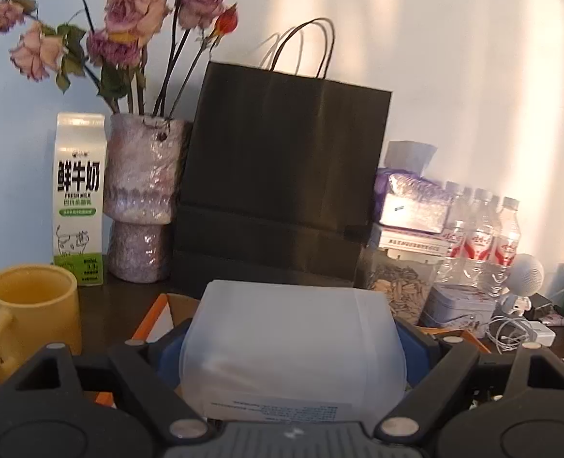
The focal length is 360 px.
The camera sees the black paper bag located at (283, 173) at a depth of 0.470 m.
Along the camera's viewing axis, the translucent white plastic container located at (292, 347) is 0.116 m out.
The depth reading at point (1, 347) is 0.218 m.
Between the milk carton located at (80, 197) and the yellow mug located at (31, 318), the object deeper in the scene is the milk carton.
